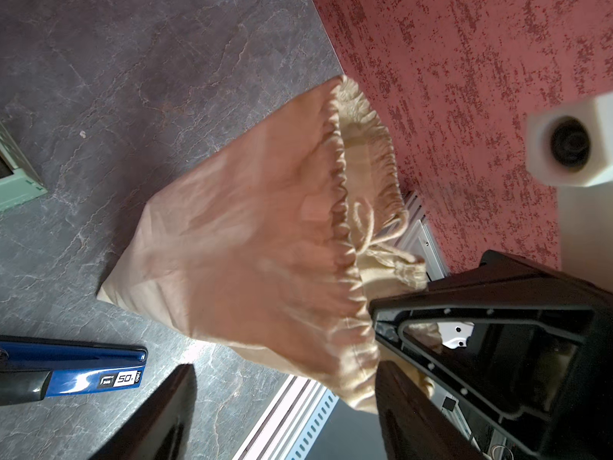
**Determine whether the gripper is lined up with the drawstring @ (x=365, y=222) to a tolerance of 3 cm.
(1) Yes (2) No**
2

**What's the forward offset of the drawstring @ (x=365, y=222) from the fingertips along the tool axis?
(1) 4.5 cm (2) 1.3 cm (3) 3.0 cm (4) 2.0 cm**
1

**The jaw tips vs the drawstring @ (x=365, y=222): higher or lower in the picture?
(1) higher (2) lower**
2

